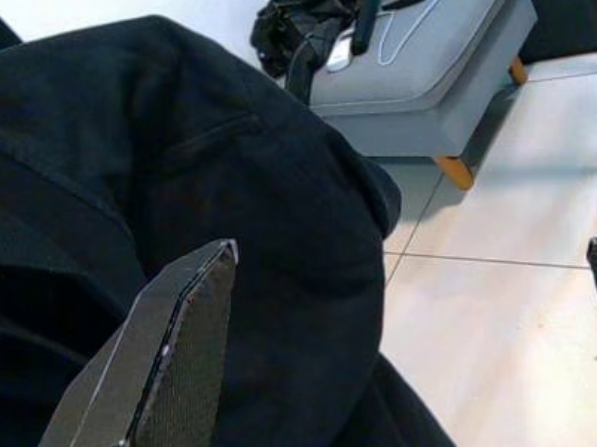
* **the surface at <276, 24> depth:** 46.5 inches
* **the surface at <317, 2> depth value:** 46.3 inches
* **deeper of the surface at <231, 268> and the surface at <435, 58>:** the surface at <435, 58>
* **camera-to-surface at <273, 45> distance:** 47.2 inches
